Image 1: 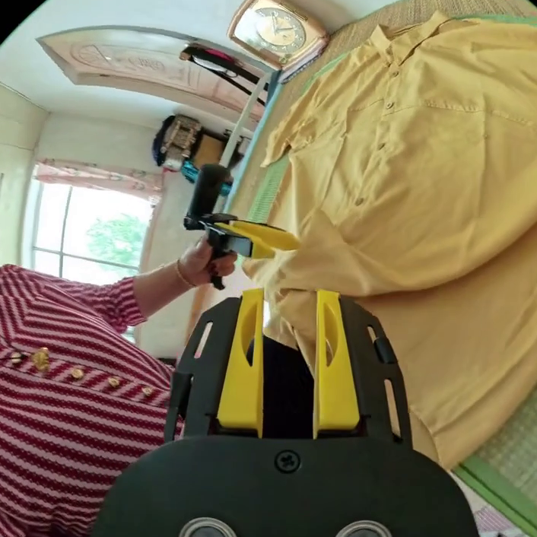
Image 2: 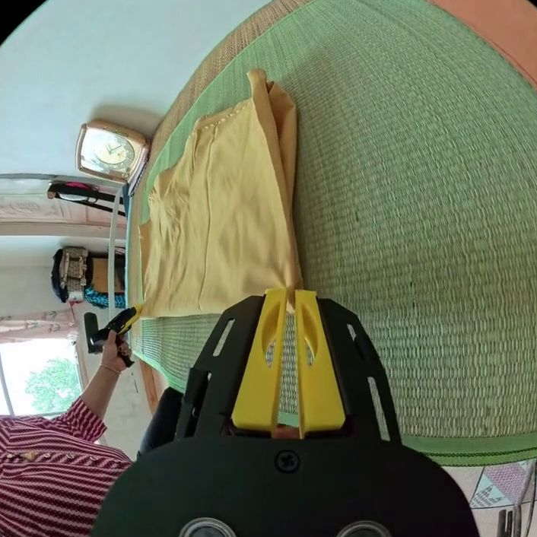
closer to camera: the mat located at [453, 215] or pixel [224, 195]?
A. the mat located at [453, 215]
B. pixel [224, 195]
A.
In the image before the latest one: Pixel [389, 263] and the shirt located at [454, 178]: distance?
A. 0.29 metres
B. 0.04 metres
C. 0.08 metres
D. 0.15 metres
D.
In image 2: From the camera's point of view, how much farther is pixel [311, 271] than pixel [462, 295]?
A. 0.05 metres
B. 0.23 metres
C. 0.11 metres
C.
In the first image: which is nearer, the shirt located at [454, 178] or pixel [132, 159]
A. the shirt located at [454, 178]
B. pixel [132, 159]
A.
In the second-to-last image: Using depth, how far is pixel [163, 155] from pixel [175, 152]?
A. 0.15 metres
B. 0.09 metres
A.
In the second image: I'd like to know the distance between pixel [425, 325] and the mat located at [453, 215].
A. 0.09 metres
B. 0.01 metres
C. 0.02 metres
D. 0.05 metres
A.
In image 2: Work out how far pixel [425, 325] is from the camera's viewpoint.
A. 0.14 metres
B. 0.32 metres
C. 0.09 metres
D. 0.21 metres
A.
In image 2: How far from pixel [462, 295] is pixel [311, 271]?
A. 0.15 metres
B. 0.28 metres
A.
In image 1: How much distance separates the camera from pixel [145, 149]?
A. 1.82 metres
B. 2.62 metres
B.
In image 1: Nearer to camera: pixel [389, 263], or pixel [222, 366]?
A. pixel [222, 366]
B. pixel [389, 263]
A.
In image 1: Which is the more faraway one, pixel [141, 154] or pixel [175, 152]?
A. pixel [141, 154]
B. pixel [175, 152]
A.
